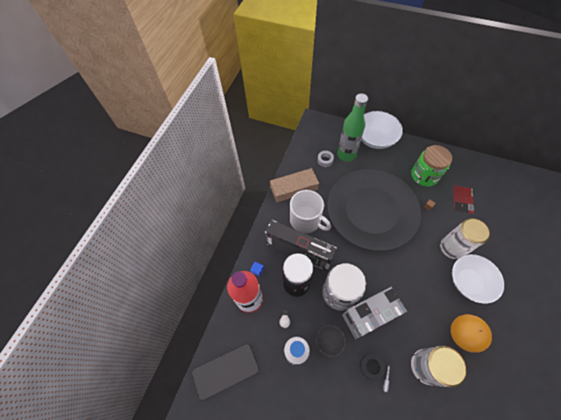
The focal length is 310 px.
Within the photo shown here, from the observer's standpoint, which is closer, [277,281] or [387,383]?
[387,383]

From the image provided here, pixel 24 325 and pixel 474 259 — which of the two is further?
pixel 474 259

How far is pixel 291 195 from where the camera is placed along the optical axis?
0.921 m

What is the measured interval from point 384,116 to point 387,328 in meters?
0.654

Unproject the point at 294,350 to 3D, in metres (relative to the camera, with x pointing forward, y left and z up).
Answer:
(0.610, -0.026, -0.274)

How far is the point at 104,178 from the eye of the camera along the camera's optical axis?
1.878 metres

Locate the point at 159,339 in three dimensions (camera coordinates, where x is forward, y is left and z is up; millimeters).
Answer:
(1332, 517, -554)

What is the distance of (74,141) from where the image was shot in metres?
2.017

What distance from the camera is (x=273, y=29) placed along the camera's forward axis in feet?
4.803

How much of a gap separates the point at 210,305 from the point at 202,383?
83.4cm

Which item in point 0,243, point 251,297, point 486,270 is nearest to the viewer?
point 251,297

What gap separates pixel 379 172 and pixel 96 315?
0.918 metres

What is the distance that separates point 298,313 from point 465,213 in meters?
0.558

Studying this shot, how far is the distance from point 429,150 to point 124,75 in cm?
146.1

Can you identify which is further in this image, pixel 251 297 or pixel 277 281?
pixel 277 281

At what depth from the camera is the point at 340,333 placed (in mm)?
705

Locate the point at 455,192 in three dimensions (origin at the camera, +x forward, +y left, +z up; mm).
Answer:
(929, -519, 51)

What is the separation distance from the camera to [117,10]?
1.224 m

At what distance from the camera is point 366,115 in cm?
102.0

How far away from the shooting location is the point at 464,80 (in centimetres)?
90.3

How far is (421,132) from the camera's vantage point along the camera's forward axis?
3.664 ft

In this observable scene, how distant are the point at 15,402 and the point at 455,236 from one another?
1096 millimetres

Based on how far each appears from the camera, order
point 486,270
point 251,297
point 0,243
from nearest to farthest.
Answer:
1. point 251,297
2. point 486,270
3. point 0,243
